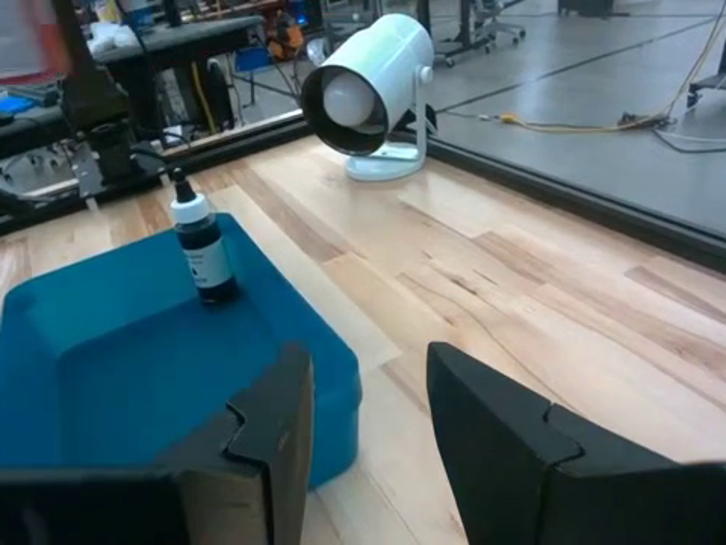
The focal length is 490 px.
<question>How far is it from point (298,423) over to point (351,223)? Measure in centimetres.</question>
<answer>A string stretched from point (298,423) to point (351,223) would measure 44.8 centimetres.</answer>
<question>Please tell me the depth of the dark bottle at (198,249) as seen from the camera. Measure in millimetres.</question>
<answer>The depth of the dark bottle at (198,249) is 388 millimetres.</answer>
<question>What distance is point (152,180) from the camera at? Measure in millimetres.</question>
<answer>Point (152,180) has a depth from the camera of 706 millimetres.</answer>
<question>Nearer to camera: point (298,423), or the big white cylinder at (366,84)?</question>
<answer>Between the big white cylinder at (366,84) and point (298,423), the nearer to the camera turns out to be point (298,423).</answer>
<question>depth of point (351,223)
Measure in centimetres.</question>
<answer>The range from the camera to point (351,223) is 52.1 centimetres.</answer>
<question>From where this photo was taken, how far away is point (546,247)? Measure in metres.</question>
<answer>Looking through the camera, point (546,247) is about 0.435 metres away.</answer>
